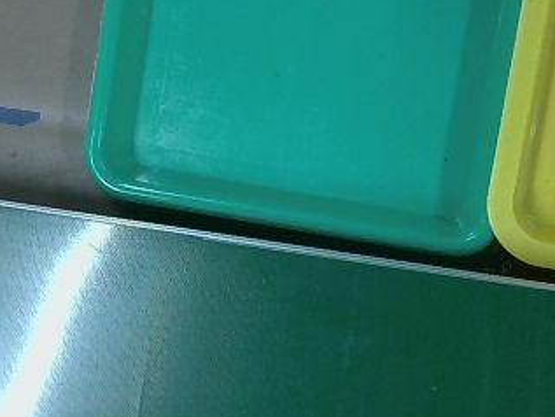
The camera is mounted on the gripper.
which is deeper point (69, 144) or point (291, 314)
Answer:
Point (69, 144)
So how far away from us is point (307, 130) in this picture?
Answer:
Around 19.7 in
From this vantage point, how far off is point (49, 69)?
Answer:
Around 20.7 in
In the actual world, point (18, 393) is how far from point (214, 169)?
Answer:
Around 6.7 in
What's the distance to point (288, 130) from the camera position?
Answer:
Around 19.8 in
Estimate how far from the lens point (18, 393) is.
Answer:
Around 18.1 in
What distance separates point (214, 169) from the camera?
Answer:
Around 20.1 in
